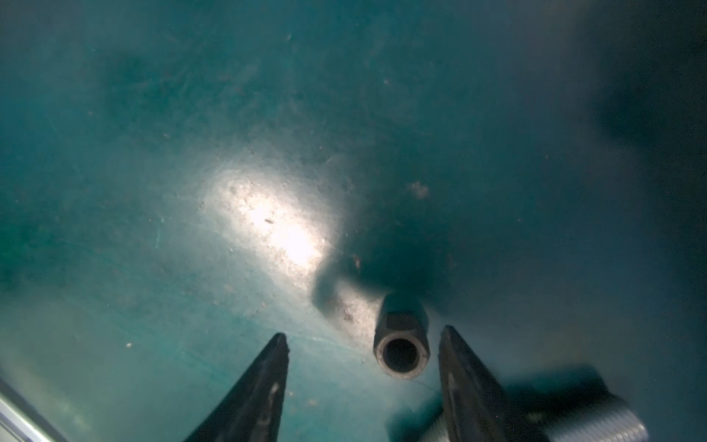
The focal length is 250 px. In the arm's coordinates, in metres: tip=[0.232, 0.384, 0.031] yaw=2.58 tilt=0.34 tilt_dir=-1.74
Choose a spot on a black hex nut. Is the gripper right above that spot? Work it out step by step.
Black hex nut: pixel (401, 344)
Going straight down, the gripper lands at: (359, 325)
Offset right in the picture: about 0.019 m
Offset up in the picture: about -0.002 m
Picture right, in the arm's axes = (cos(yaw), sin(yaw)) = (cos(2.58), sin(2.58)) = (-0.846, 0.533)
Picture up, in the arm's axes = (-sin(yaw), cos(yaw)) = (-0.533, -0.846)
Move = offset right * picture right + offset up * picture up = 0.019 * (-0.846, 0.533) + (-0.002) * (-0.533, -0.846) = (-0.015, 0.012) m
Target = tip + move = (0.232, 0.384) + (-0.015, 0.012) = (0.217, 0.396) m
Length of the move = sqrt((-0.015)^2 + 0.012^2) = 0.019 m
Lined up (within 0.02 m)? 0.019 < 0.02, so yes
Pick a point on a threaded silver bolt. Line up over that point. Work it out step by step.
Threaded silver bolt: pixel (597, 421)
Going straight down, the gripper lands at: (359, 325)
Offset right in the picture: about 0.091 m
Offset up in the picture: about -0.023 m
Picture right, in the arm's axes = (cos(yaw), sin(yaw)) = (cos(2.58), sin(2.58)) = (-0.846, 0.533)
Picture up, in the arm's axes = (-sin(yaw), cos(yaw)) = (-0.533, -0.846)
Move = offset right * picture right + offset up * picture up = 0.091 * (-0.846, 0.533) + (-0.023) * (-0.533, -0.846) = (-0.065, 0.068) m
Target = tip + move = (0.232, 0.384) + (-0.065, 0.068) = (0.167, 0.452) m
Length of the move = sqrt((-0.065)^2 + 0.068^2) = 0.094 m
Lined up before moving (within 0.02 m)? 0.094 >= 0.02, so no
